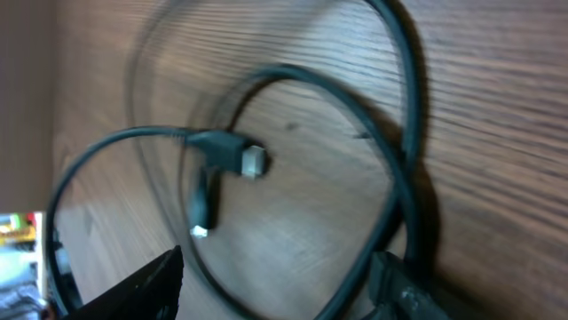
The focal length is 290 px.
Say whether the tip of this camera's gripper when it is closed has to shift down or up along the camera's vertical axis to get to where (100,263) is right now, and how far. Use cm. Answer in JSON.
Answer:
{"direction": "down", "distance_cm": 10.2}

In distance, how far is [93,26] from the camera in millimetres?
358

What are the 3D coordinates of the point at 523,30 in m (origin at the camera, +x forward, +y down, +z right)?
(0.075, -0.034, 0.063)

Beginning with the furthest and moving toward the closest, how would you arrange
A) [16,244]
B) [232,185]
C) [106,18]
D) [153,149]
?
[16,244] > [106,18] > [153,149] > [232,185]

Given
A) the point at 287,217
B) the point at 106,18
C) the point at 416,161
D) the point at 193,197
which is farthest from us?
the point at 106,18

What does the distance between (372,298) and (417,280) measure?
3.6 centimetres

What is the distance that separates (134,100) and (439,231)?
0.27 meters

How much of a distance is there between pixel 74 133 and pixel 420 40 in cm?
52.1

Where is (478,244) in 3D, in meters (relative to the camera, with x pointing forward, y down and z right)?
(0.083, 0.025, 0.058)

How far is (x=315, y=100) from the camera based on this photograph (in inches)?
4.81

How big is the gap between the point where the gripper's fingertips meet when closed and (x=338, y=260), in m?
0.03

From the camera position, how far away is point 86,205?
1.370 feet

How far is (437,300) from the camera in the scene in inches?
2.46

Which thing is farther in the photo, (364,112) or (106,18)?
(106,18)

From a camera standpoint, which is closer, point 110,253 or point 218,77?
point 218,77

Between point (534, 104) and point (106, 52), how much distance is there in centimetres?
37.5

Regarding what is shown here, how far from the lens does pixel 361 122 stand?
0.347ft

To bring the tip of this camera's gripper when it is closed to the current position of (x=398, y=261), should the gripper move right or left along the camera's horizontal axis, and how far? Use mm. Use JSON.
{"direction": "right", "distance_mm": 34}

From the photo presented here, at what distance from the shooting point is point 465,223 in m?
0.09

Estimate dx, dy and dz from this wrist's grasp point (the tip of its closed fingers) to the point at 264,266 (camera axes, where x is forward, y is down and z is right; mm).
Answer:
(54, 20, -9)

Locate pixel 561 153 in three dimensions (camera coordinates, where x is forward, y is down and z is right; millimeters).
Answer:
(71, -2, 69)

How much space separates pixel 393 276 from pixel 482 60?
0.07m

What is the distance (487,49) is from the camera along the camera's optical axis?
80 millimetres

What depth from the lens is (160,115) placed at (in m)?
0.23

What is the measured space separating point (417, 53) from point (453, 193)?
0.150 feet

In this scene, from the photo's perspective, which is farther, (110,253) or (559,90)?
(110,253)

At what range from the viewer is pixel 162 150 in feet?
0.75
